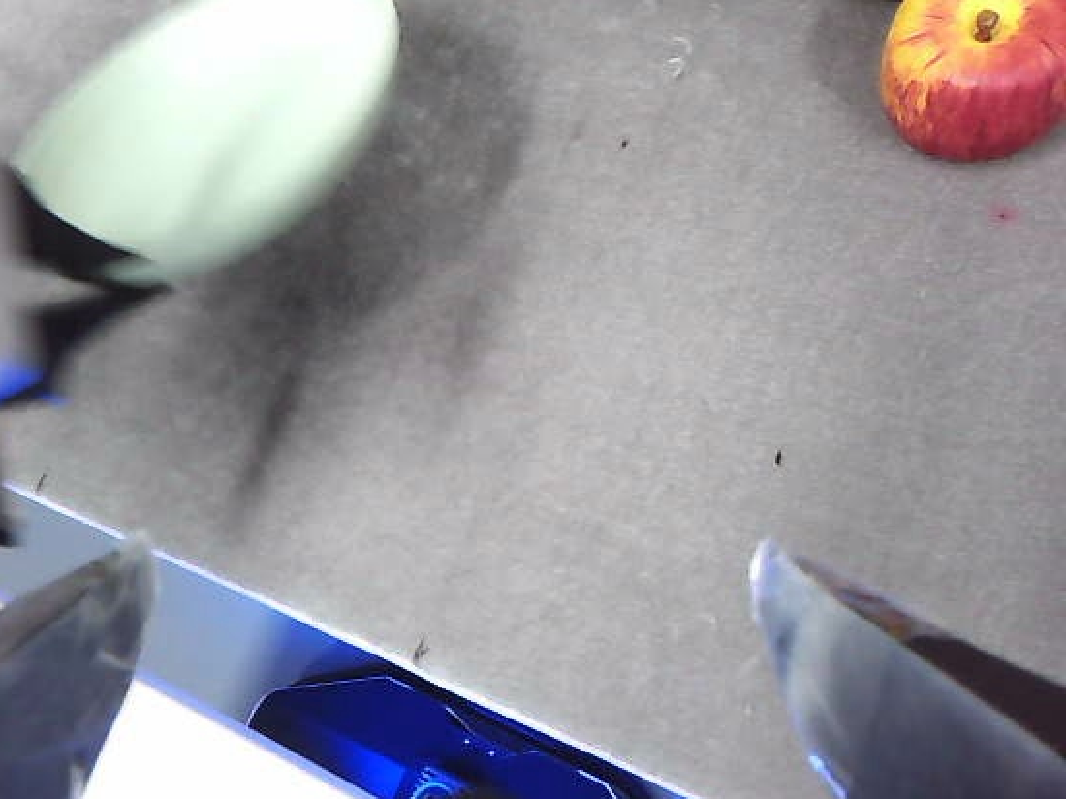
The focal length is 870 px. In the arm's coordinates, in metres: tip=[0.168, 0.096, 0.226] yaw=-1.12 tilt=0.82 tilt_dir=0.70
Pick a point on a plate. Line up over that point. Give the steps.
Plate: pixel (223, 119)
Going straight down, the gripper lands at: (608, 698)
Gap right in the image ≈ -0.175 m
Gap up in the image ≈ 0.279 m
Image right, in the arm's axes = (cos(yaw), sin(yaw)) = (cos(-1.12), sin(-1.12)) = (0.436, -0.900)
Image up, in the arm's axes = (-sin(yaw), cos(yaw)) = (0.900, 0.436)
Move = gap right * image right + gap up * image up = -0.175 * (0.436, -0.900) + 0.279 * (0.900, 0.436) = (0.175, 0.279) m
Goal = tip + move = (0.168, 0.096) + (0.175, 0.279) = (0.343, 0.375) m
Length of the move = sqrt(0.175^2 + 0.279^2) = 0.329 m
Lined up already (within 0.02 m)? 0.329 >= 0.02, so no
